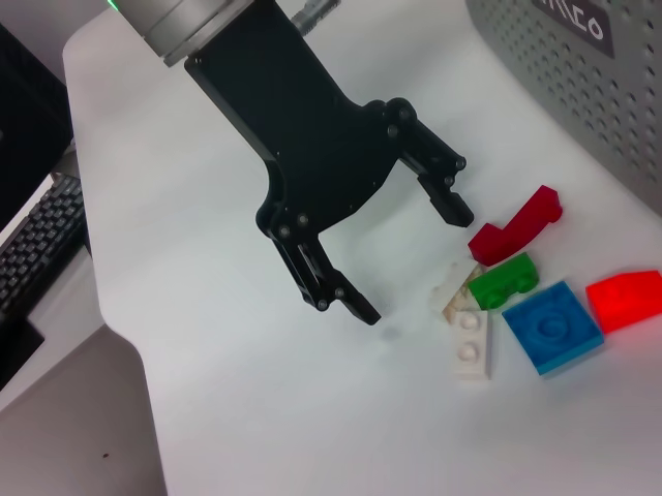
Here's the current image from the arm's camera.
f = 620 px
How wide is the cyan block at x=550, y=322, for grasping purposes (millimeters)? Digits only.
31
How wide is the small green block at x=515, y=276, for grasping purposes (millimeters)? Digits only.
15
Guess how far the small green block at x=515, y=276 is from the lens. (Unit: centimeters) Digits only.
30
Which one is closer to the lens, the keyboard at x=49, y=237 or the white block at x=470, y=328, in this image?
white block
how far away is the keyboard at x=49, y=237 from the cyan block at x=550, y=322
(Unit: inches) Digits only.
28
